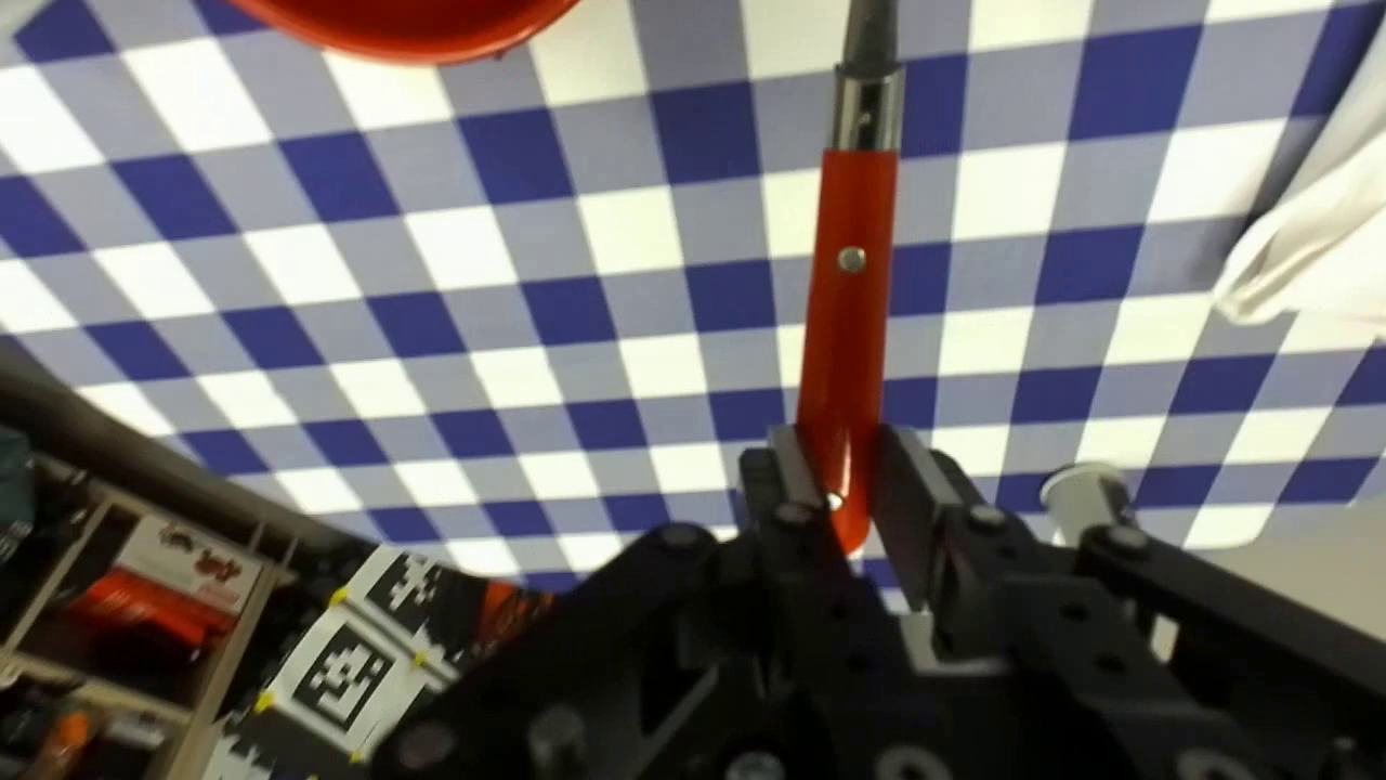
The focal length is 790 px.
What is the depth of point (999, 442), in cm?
45.4
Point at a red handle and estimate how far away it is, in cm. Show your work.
Location: (849, 296)
Endpoints: (805, 346), (883, 353)
Size in pixels = sqrt((883 - 805)^2 + (353 - 346)^2) = 78 px
Real size ≈ 1.5 cm
Depth = focal length * real size / size in pixels = 790 * 1.5 / 78 = 15.2 cm
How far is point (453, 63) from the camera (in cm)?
26.2
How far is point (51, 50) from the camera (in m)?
0.315
